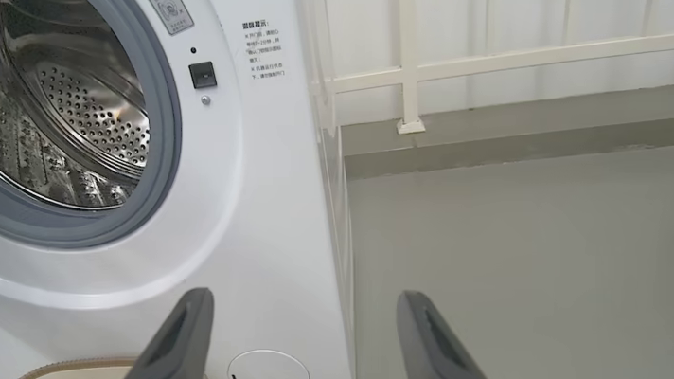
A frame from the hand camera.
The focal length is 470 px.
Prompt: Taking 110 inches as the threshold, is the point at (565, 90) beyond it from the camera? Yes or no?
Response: No.

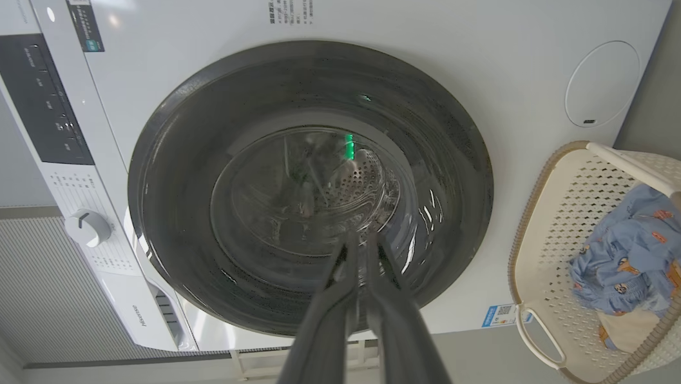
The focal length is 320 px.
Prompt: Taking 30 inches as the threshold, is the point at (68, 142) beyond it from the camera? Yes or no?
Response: No.

